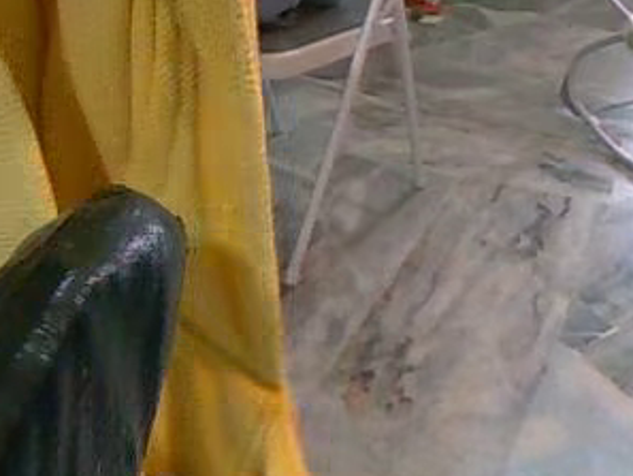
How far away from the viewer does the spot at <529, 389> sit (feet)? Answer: 4.3
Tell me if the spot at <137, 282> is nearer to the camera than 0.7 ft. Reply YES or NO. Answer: YES.
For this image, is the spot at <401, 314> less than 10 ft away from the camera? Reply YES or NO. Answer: YES.
